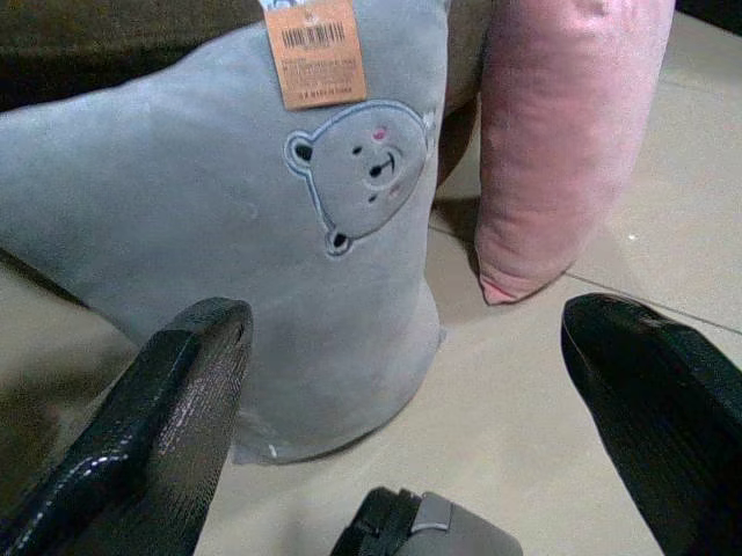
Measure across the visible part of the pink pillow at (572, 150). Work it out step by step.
Real size ≈ 16.6 cm
Edges: (482, 137), (634, 159)
Size in pixels = √((634 - 482)² + (159 - 137)²) = 154 px
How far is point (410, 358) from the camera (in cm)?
44.0
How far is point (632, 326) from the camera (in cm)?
7.9
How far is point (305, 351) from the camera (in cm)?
30.8
